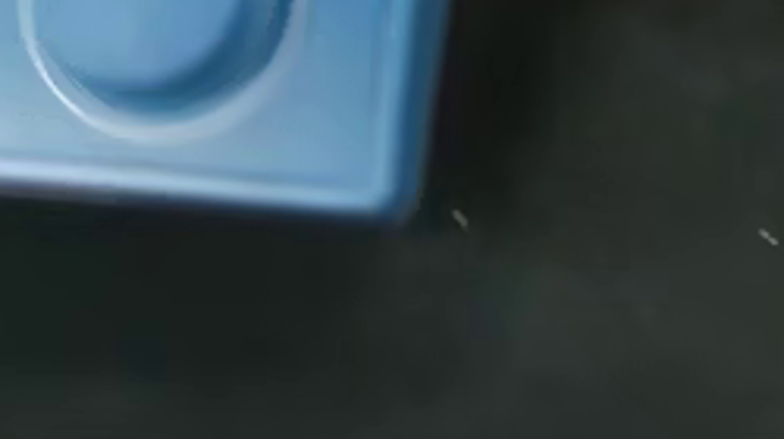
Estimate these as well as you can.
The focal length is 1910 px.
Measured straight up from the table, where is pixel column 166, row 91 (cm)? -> 4.3 cm
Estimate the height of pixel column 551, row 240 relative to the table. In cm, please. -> 0.0 cm
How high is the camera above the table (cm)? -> 25.9 cm
